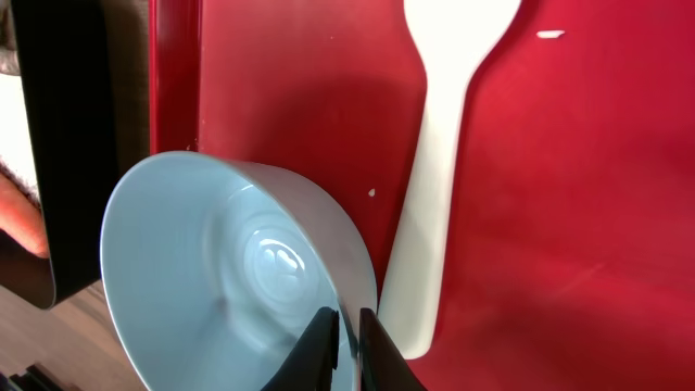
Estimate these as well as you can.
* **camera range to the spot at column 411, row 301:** 130 millimetres
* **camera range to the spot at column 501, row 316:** 122 millimetres
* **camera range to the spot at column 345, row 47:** 129 millimetres
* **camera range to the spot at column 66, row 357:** 303 millimetres
